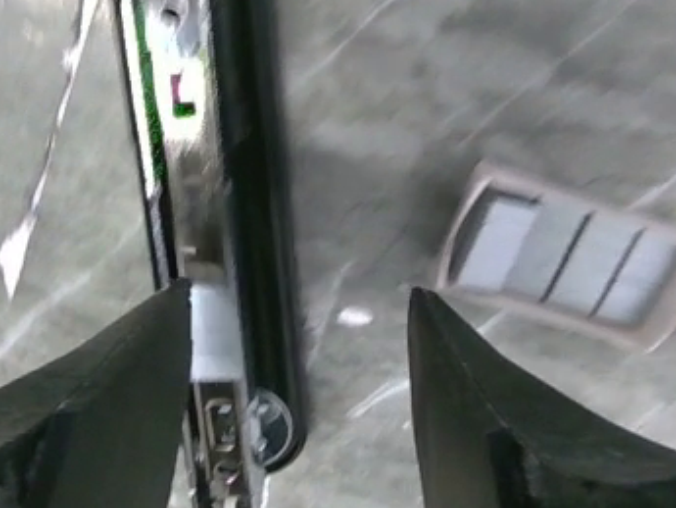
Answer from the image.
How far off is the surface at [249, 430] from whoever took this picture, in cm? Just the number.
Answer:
18.8
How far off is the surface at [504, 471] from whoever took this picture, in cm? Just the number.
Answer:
7.0
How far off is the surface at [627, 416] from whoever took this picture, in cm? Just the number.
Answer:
21.5
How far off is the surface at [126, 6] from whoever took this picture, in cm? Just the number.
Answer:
14.1
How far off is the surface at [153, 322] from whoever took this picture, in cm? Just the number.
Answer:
12.1
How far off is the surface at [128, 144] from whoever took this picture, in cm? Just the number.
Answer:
17.9
